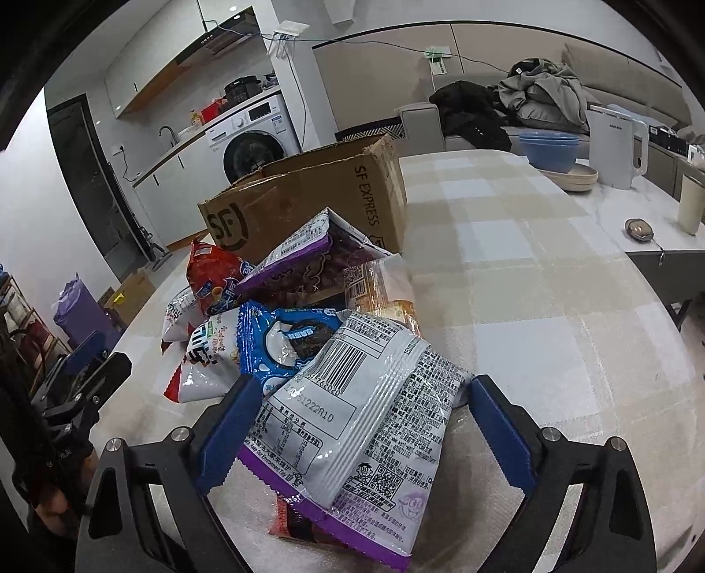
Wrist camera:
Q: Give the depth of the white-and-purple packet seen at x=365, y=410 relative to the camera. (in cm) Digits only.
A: 10.3
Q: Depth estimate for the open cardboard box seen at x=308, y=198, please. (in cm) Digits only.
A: 22.0
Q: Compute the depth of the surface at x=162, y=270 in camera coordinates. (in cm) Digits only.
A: 211.6
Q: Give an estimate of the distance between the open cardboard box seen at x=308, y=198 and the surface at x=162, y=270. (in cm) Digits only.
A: 273.4
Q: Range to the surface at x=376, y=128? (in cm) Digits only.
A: 186.6
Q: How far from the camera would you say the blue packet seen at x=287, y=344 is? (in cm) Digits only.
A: 15.0
